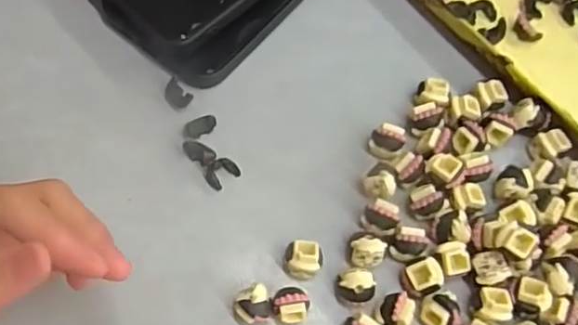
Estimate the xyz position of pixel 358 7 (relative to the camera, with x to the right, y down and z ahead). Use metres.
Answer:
(0.037, -0.085, 0.338)

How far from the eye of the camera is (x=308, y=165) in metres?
0.30

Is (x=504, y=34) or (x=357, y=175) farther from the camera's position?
(x=504, y=34)

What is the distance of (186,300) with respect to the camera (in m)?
0.27

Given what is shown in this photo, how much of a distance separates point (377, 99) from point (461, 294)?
0.339ft

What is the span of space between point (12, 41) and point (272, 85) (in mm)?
142

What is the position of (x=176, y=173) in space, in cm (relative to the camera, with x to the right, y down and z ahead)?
(-5.5, 0.5, 28.9)

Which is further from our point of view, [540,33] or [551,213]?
[540,33]

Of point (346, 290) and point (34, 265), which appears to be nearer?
point (34, 265)

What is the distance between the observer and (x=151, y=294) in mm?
264

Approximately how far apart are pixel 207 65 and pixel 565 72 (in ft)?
0.61

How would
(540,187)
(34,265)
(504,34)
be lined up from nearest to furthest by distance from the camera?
(34,265) → (540,187) → (504,34)

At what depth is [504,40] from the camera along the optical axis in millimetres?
334

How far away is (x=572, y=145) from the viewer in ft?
1.00

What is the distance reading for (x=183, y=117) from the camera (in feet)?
0.98

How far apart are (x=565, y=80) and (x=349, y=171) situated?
0.13 metres

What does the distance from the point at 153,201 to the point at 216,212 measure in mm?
31

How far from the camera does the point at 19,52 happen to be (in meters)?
0.31

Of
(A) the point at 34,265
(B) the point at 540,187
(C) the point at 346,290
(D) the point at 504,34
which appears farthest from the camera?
(D) the point at 504,34

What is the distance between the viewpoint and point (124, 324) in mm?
257

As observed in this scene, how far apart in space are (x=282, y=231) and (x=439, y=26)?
0.14 metres

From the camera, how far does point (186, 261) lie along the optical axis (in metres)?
0.27

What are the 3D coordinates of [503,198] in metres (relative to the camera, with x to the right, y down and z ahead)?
(0.099, 0.017, 0.293)
